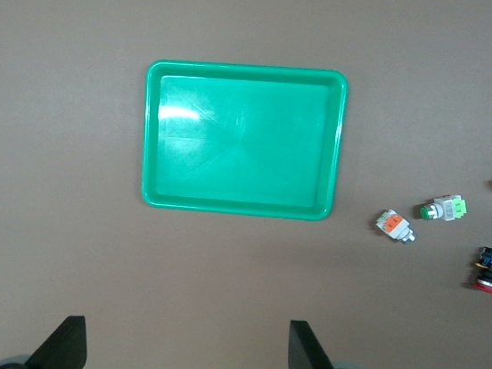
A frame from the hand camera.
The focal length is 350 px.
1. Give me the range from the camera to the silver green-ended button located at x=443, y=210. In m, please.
around 0.589m
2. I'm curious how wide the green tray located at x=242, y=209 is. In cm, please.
around 33.8cm
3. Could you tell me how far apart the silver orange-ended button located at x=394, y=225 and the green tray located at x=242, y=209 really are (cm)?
around 26.5cm
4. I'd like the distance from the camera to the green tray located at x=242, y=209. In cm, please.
around 61.8cm
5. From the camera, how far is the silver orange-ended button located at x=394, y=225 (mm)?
around 599mm
